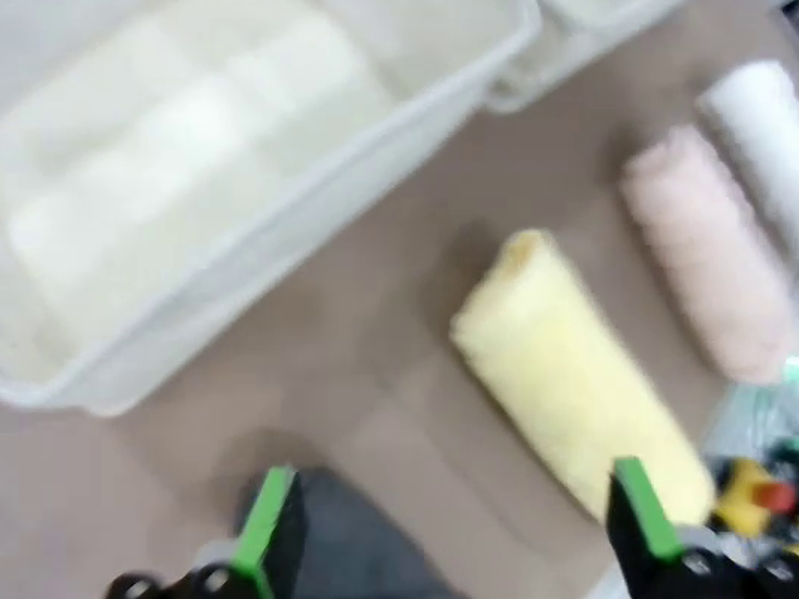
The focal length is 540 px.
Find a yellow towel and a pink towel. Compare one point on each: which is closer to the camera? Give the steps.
Yellow towel: at (529, 330), depth ≈ 29.3 cm
Pink towel: at (728, 280), depth ≈ 37.2 cm
Depths: 29.3 < 37.2
Closer: yellow towel
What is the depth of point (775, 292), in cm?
37.7
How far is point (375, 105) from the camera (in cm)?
33.6
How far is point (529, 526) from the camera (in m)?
0.350
